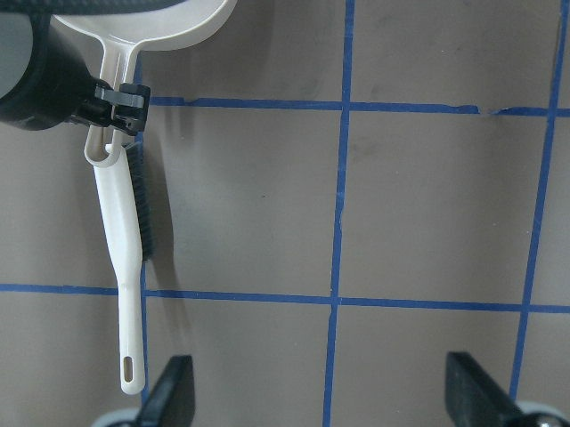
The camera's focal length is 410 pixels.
The z-distance from the camera to the surface at (342, 61) is 469 millimeters.
Between the surface at (288, 244) and the surface at (36, 116), the lens is nearest to the surface at (36, 116).
The distance between the lens and the surface at (379, 103) is 475 millimeters.
From where the picture was taken, the surface at (472, 269) is about 505 millimeters away.
Looking through the camera, the surface at (439, 165) is about 485 millimeters away.
From the viewpoint of this photo, the surface at (148, 184) is 500 millimeters away.
The actual distance between the surface at (288, 244) and the surface at (472, 269) is close to 228 millimeters.
